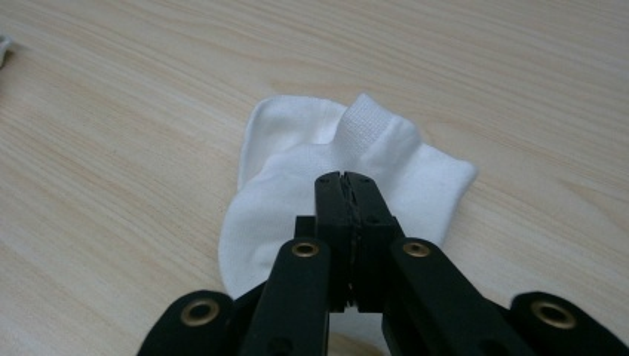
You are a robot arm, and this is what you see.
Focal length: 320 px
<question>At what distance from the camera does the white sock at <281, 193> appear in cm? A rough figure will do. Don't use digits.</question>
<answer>Thirteen centimetres</answer>
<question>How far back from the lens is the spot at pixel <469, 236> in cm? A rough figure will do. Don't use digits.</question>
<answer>Fourteen centimetres</answer>
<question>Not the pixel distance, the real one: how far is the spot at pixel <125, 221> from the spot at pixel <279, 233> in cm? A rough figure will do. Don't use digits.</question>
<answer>Seven centimetres</answer>
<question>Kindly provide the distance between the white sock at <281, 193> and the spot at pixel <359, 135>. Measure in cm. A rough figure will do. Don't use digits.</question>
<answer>Four centimetres</answer>
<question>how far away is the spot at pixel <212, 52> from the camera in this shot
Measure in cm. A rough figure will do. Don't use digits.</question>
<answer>Twenty centimetres</answer>
